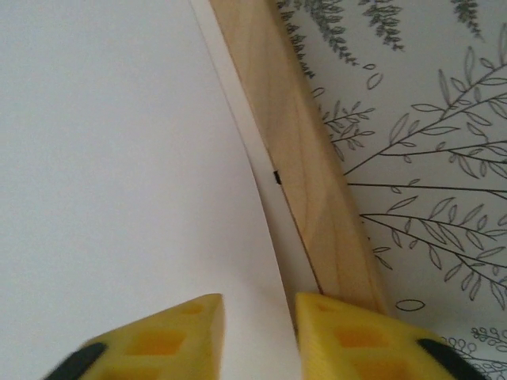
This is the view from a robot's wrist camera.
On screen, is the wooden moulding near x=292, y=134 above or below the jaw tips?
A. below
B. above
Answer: B
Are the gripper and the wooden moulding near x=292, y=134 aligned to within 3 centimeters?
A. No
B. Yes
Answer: A
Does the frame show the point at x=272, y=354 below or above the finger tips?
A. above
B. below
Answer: B
